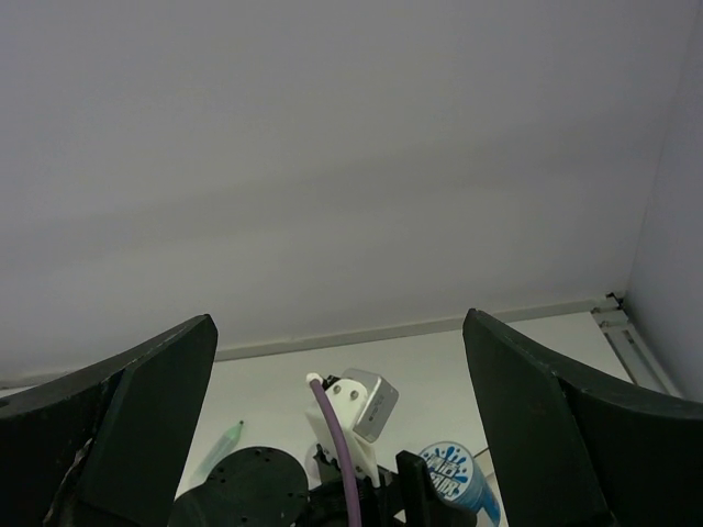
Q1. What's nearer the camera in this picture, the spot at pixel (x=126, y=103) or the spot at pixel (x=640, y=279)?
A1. spot at pixel (x=126, y=103)

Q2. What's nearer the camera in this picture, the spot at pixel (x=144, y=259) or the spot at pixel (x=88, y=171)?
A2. spot at pixel (x=88, y=171)

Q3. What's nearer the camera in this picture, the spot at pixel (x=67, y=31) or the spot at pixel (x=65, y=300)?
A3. spot at pixel (x=67, y=31)

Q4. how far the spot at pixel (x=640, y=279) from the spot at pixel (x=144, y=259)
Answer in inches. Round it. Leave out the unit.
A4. 29

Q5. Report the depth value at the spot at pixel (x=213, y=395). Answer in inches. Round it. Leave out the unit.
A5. 26

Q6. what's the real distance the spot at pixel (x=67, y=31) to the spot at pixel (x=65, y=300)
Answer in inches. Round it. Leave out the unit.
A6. 17

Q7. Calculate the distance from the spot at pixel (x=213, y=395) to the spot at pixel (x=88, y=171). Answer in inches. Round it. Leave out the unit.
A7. 14

